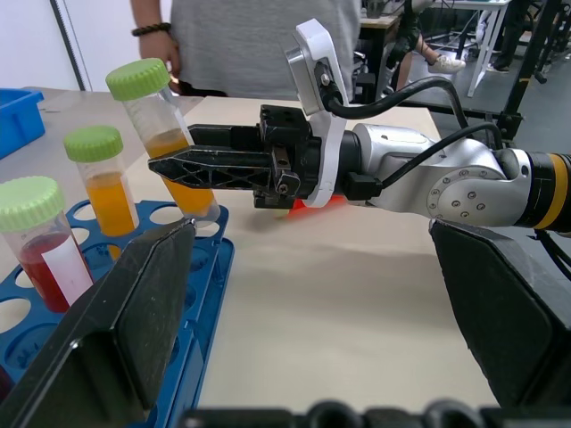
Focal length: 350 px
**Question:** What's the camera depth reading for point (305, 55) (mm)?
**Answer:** 200

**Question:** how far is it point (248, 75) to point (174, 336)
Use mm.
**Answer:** 744

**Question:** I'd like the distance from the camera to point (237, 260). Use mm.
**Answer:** 305

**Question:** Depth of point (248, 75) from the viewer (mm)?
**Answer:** 749

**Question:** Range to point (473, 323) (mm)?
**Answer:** 81

